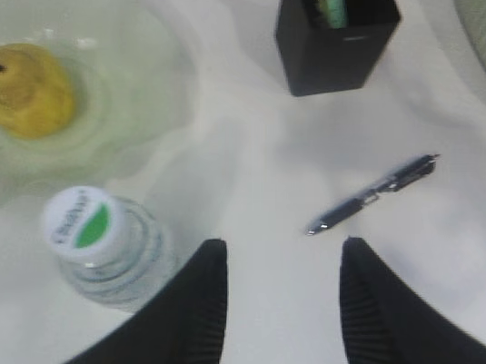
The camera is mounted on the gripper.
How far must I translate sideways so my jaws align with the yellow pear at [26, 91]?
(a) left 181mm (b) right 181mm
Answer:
a
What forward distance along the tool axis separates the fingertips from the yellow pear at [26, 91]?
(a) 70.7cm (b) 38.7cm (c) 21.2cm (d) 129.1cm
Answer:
c
